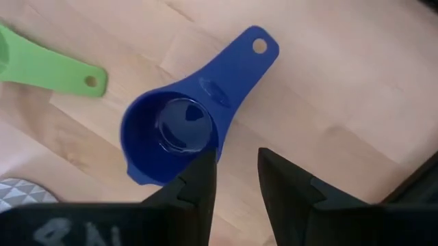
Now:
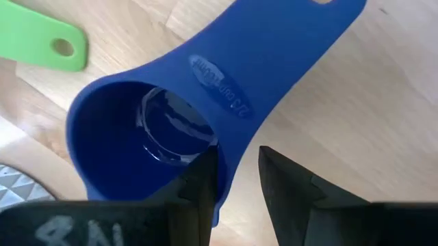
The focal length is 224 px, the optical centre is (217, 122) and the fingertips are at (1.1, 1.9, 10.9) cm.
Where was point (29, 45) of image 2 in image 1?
[68, 80]
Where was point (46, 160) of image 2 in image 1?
[59, 169]
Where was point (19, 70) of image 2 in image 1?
[52, 98]
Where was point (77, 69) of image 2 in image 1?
[99, 95]
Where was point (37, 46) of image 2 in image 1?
[74, 80]
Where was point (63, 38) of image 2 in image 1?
[92, 76]
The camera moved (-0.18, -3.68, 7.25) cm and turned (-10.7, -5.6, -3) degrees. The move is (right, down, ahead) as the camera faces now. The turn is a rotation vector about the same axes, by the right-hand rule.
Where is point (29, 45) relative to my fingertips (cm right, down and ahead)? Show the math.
Same point in image 1: (68, 80)
Lens distortion: small
Without the rotation = (68, 80) rotated by (10.7, 5.6, 3) degrees = (94, 31)
Shift in x = 94 - 29 = 65 px
Pixels from centre = 94 - 217 = -123 px
Depth = (focal length * move right - pixels from centre * move ahead) / shift = (224 * (-0.18) - (-123) * 7.25) / 65 = (-40.32 - (-891.75)) / 65 = 851.43 / 65 = 13.1 cm
Right of the camera ~ -11.2 cm
Down from the camera ~ -4.6 cm
From the fingertips = (right, down, depth) - fingertips = (-11.2, -4.6, 13.1) - (1.1, 1.9, 10.9) = (-12.3, -6.5, 2.2) cm
Is that point where the fingertips would close? no
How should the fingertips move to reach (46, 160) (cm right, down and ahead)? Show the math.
Same point in image 1: (59, 169)
Lens distortion: small
Without the rotation = (59, 169) rotated by (10.7, 5.6, 3) degrees = (91, 118)
Shift in x = 91 - 46 = 45 px
Pixels from centre = 91 - 217 = -126 px
Depth = (focal length * move right - pixels from centre * move ahead) / shift = (224 * (-0.18) - (-126) * 7.25) / 45 = (-40.32 - (-913.5)) / 45 = 873.18 / 45 = 19.4 cm
Right of the camera ~ -15.1 cm
Down from the camera ~ 3.4 cm
From the fingertips = (right, down, depth) - fingertips = (-15.1, 3.4, 19.4) - (1.1, 1.9, 10.9) = (-16.2, 1.5, 8.5) cm
Is that point where the fingertips would close? no
